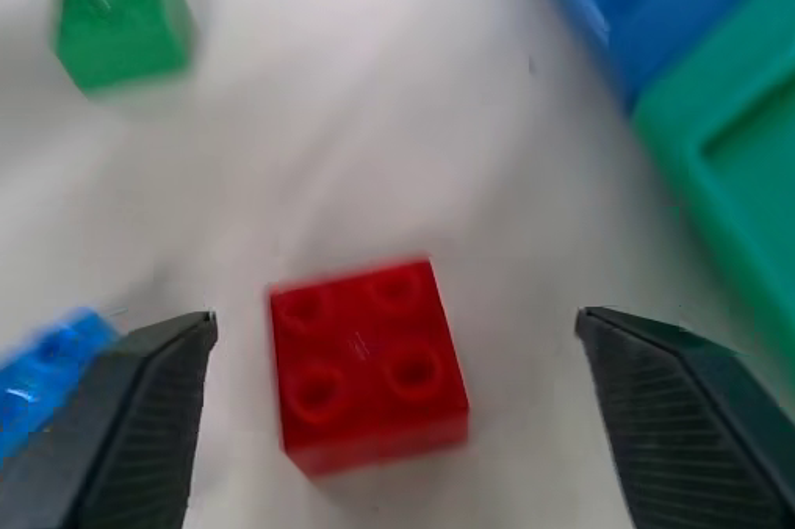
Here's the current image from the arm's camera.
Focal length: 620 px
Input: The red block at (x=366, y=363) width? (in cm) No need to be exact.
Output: Maybe 3 centimetres.
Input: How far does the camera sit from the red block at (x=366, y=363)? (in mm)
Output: Somewhere near 109 millimetres.
